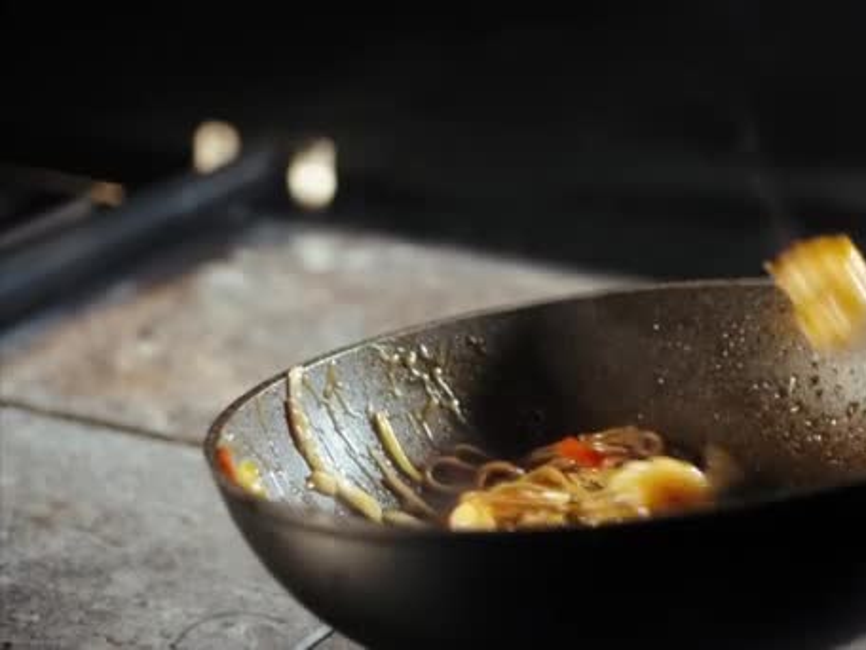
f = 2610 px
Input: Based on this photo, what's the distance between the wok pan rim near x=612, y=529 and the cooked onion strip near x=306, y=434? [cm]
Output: 18.0
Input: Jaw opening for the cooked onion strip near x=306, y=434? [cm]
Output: 0.7
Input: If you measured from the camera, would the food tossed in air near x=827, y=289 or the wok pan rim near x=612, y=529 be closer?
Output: wok pan rim
